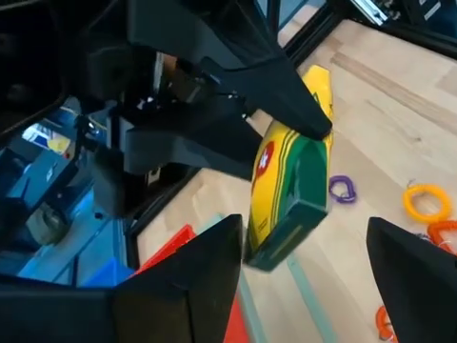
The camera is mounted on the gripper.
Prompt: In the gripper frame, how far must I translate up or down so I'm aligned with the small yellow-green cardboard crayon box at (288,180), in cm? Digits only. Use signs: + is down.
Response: -1.7

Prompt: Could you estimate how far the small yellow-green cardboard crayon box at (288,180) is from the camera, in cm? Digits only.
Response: 10.7

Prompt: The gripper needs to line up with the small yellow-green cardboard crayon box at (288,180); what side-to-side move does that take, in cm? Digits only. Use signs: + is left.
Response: 0.5

